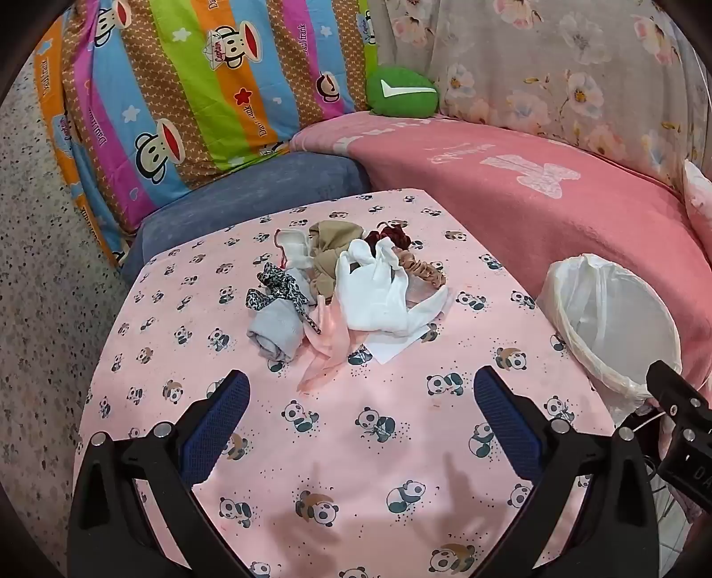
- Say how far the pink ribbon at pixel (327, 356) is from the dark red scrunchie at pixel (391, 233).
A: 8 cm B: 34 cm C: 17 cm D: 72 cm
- C
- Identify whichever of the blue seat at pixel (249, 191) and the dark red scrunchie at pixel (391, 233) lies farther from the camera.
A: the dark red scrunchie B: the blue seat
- B
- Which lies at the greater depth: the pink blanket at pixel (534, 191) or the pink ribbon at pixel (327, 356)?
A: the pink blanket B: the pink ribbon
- A
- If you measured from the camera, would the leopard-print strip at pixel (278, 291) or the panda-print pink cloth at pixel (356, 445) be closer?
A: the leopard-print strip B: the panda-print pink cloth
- B
